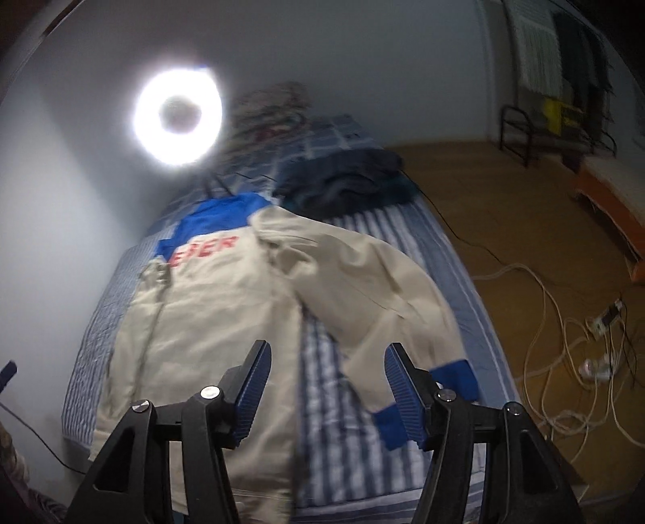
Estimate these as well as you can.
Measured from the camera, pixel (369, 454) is 208 mm away.
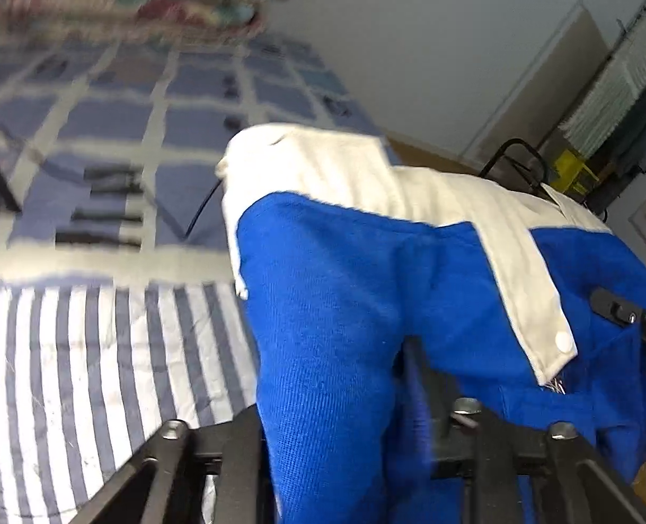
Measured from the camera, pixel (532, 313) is 149 mm away.
